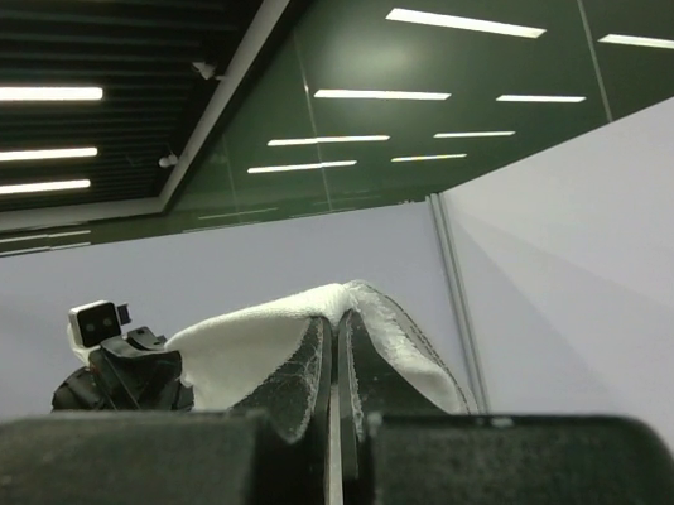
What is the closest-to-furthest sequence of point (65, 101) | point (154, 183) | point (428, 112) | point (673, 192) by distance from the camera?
point (673, 192)
point (428, 112)
point (65, 101)
point (154, 183)

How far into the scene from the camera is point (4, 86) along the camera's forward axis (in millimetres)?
2617

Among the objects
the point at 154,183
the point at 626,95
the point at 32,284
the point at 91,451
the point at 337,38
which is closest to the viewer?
the point at 91,451

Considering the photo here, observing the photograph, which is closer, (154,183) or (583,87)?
(583,87)

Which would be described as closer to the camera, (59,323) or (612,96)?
(59,323)

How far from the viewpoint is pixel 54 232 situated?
13.356ft

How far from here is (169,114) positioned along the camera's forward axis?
3.36m

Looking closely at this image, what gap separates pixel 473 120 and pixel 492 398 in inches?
42.26

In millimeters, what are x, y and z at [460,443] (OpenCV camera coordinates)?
(8, 13, 33)

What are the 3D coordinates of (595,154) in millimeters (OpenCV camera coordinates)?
(424, -160, 799)

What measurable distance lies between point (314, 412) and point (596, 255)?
0.88 meters

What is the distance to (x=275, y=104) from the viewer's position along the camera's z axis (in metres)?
2.98

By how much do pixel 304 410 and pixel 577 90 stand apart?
1.59m

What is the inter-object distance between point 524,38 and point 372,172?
1004 millimetres

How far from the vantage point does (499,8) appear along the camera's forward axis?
5.202 ft

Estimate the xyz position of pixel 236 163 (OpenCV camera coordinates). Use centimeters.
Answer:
(-73.6, -65.3, 363.3)

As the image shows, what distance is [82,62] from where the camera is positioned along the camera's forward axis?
2629 mm

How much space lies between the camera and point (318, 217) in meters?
1.04

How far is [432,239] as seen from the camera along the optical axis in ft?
3.74

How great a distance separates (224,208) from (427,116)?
2.36 m

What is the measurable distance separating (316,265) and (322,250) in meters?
0.04

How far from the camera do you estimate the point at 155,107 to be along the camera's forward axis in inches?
126.84

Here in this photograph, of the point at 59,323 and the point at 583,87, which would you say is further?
the point at 583,87
